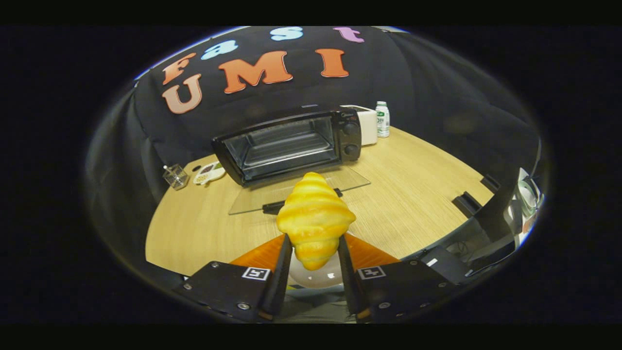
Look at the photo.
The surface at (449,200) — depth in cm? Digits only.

26.6

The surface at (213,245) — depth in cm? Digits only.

25.4

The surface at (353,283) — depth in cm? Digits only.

6.5

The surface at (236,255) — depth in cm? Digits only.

23.6

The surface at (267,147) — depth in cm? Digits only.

50.7

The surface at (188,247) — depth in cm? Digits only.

24.4

